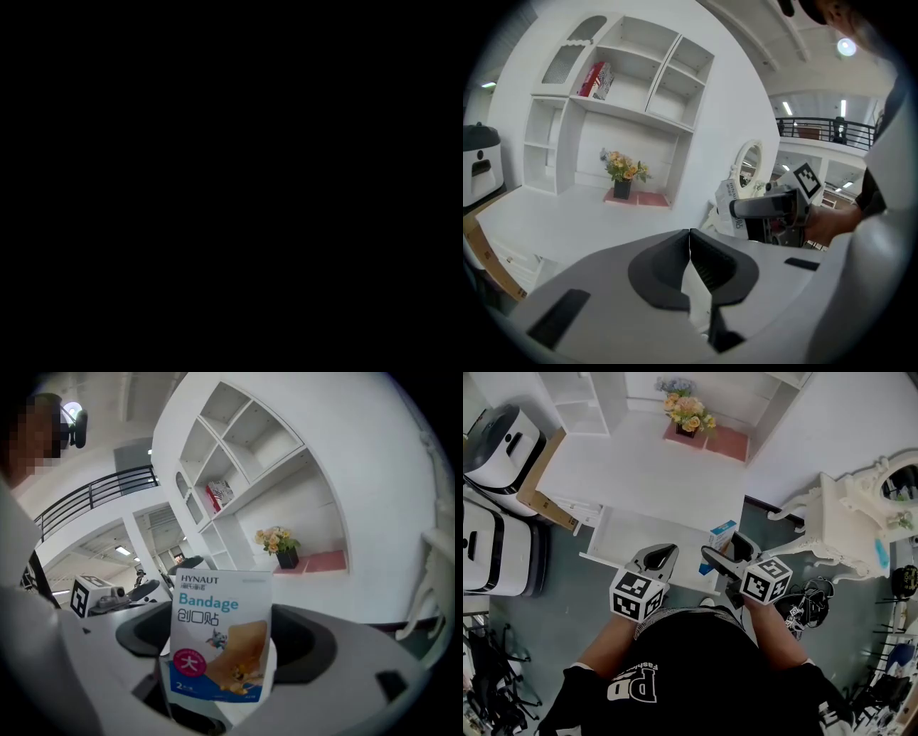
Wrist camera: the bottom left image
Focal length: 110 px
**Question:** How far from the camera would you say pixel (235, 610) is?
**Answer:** 3.4 inches.

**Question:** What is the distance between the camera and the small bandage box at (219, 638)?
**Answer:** 3.1 inches.

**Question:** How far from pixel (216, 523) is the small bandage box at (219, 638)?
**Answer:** 31.1 inches.

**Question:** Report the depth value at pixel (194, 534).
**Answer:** 66.3 inches.

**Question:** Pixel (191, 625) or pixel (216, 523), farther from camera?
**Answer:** Pixel (216, 523).

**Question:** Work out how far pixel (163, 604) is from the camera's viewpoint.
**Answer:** 3.3 inches.

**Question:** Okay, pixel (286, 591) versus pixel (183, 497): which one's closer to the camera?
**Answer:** Pixel (286, 591).

